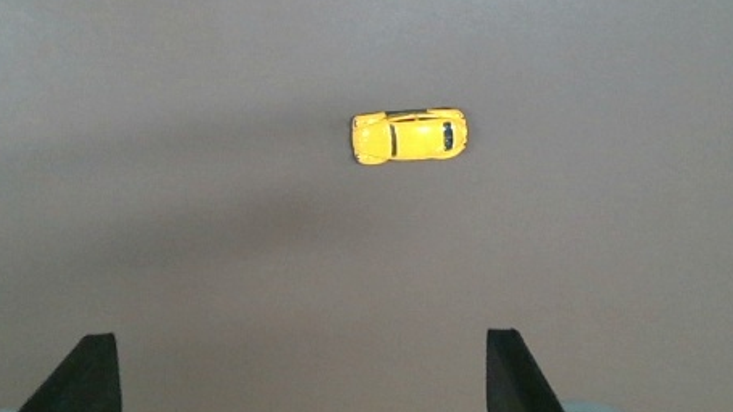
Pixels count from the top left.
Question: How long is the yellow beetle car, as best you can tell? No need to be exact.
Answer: About 11 centimeters.

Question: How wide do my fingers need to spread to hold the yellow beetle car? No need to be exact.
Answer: Around 4 centimeters, I'd say.

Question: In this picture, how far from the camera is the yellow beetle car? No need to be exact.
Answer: Close to 57 centimeters.

